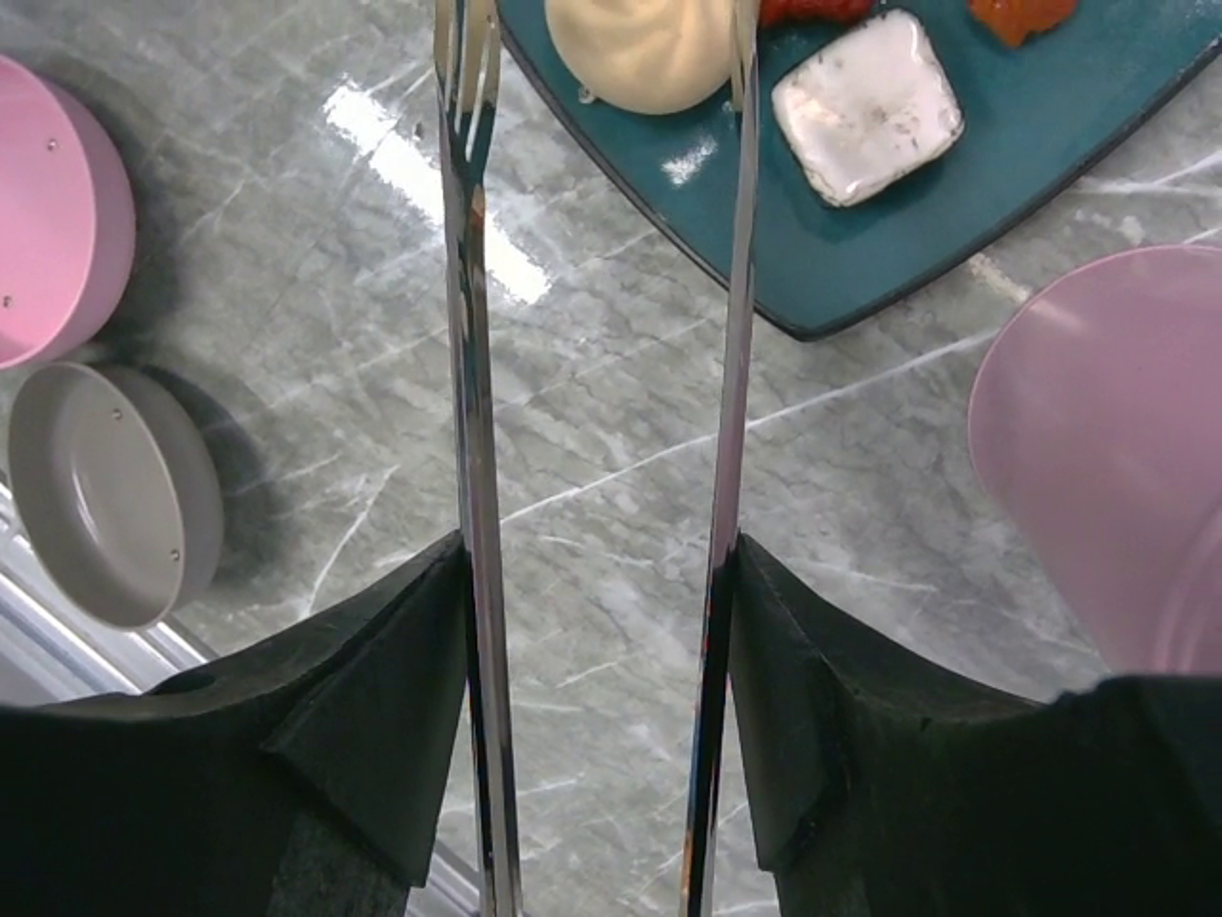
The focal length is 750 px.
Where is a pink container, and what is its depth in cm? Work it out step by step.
Position in the image: (65, 191)
Opposite edges: (67, 94), (67, 350)
Size in the image = 350 - 94 = 256 px
Actual size ~ 8.8 cm
Depth = focal length * actual size / size in the image = 750 * 8.8 / 256 = 25.8 cm
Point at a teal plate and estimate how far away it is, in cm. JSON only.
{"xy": [1051, 104], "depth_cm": 20.5}
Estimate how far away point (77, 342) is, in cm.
27.6
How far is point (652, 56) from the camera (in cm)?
19.7
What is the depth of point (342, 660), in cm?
8.4
